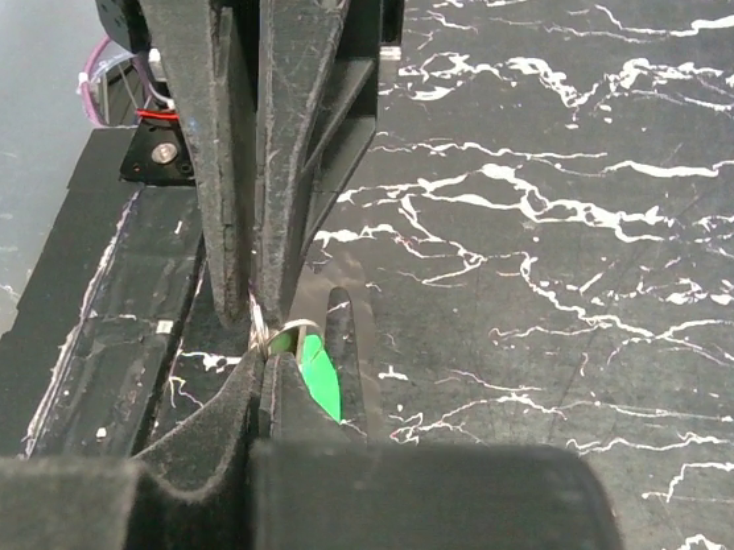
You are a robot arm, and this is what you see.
The actual distance between the point at column 635, row 281 and the point at column 188, row 364 is close to 0.265 m.
The point at column 9, row 298 is at a depth of 0.370 m.
Seen from the camera, of the point at column 635, row 281 and the point at column 272, row 42 the further one is the point at column 635, row 281.
By my estimate, the point at column 357, row 46 is 0.141 m from the camera.
Of the point at column 188, row 364 and the point at column 444, row 194, the one farther from the camera is the point at column 444, row 194.
Straight-line distance, the point at column 717, row 186 to the point at column 444, row 194: 0.162 m.
The range from the camera to the point at column 717, row 186 is 0.376 m.
